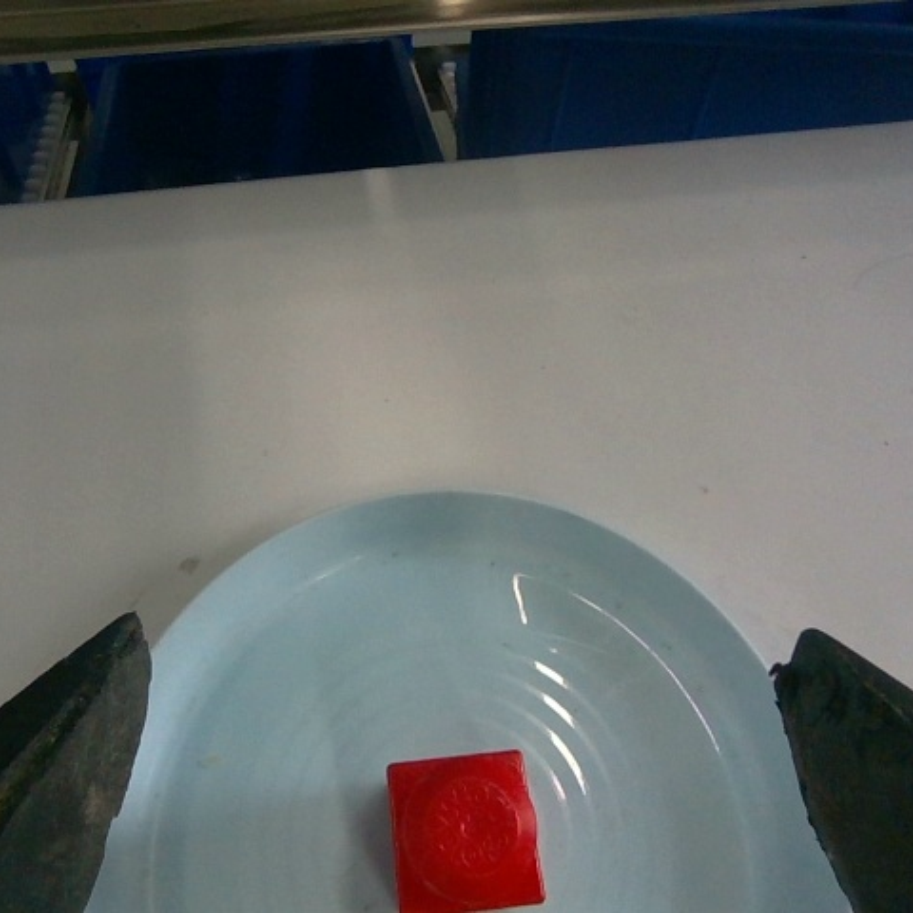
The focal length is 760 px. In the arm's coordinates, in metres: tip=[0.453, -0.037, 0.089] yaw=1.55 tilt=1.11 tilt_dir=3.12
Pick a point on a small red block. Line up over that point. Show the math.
Small red block: pixel (468, 832)
Where the gripper would land: (437, 758)
Offset right in the image ≈ 0.006 m
Offset up in the image ≈ -0.014 m
Image right, in the arm's axes = (cos(yaw), sin(yaw)) = (cos(1.55), sin(1.55)) = (0.021, 1.000)
Image up, in the arm's axes = (-sin(yaw), cos(yaw)) = (-1.000, 0.021)
Move = offset right * image right + offset up * image up = 0.006 * (0.021, 1.000) + (-0.014) * (-1.000, 0.021) = (0.014, 0.006) m
Goal = tip + move = (0.453, -0.037) + (0.014, 0.006) = (0.467, -0.031) m
Distance to move = sqrt(0.014^2 + 0.006^2) = 0.015 m
Lined up to begin with (within 0.02 m)? 0.015 < 0.02, so yes
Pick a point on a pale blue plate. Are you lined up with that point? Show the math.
Pale blue plate: pixel (349, 763)
Where the gripper would land: (437, 758)
Offset right in the image ≈ -0.021 m
Offset up in the image ≈ 0.009 m
Image right, in the arm's axes = (cos(yaw), sin(yaw)) = (cos(1.55), sin(1.55)) = (0.021, 1.000)
Image up, in the arm's axes = (-sin(yaw), cos(yaw)) = (-1.000, 0.021)
Move = offset right * image right + offset up * image up = -0.021 * (0.021, 1.000) + 0.009 * (-1.000, 0.021) = (-0.009, -0.021) m
Goal = tip + move = (0.453, -0.037) + (-0.009, -0.021) = (0.444, -0.058) m
Distance to move = sqrt((-0.009)^2 + (-0.021)^2) = 0.023 m
Lined up (within 0.02 m)? 0.023 >= 0.02, so no
